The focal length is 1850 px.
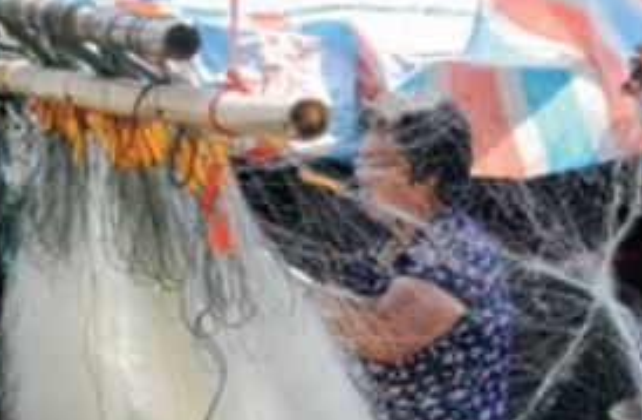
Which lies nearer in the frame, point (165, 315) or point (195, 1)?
point (165, 315)

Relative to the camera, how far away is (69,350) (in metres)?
4.33

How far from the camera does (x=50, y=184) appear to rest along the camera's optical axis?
4.37 metres

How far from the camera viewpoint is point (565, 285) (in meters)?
4.82

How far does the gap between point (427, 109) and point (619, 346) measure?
1.17 meters

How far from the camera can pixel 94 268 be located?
4294 millimetres

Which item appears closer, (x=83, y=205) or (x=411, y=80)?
(x=83, y=205)

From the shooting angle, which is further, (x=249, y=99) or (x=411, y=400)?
(x=411, y=400)

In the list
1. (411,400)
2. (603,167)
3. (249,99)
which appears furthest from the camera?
(603,167)

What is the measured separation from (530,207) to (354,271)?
84 cm

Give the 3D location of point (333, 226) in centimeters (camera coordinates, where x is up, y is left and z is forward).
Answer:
(-4, -3, 444)

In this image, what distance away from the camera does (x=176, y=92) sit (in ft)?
12.2

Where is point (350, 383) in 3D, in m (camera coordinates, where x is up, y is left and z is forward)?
(-0.37, -0.06, 3.95)

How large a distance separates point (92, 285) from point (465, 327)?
883mm

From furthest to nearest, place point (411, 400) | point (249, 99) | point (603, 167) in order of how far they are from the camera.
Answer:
point (603, 167)
point (411, 400)
point (249, 99)

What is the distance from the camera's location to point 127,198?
4101mm

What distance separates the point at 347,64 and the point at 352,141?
0.44 m

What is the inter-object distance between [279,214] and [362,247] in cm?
44

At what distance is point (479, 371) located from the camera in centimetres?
417

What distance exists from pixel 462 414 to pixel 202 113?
1060mm

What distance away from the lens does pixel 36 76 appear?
13.9ft

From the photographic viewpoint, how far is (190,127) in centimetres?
382

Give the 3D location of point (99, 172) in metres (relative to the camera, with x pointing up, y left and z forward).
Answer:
(0.08, 0.50, 4.21)
